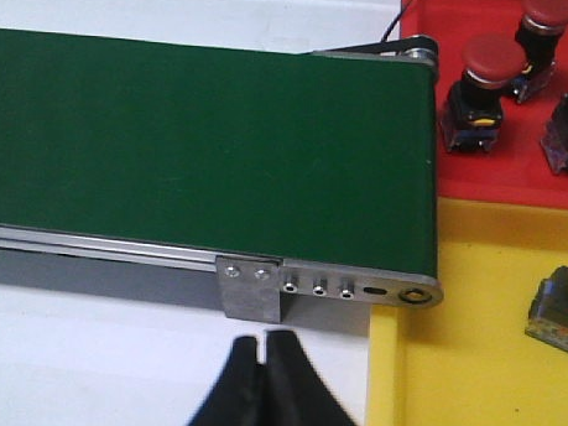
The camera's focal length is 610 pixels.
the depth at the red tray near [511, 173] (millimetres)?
423 mm

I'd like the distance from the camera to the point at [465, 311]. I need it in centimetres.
36.6 cm

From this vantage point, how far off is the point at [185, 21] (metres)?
0.514 m

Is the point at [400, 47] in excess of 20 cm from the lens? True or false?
true

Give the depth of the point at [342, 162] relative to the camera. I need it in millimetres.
341 mm

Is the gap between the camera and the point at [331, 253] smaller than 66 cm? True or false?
true

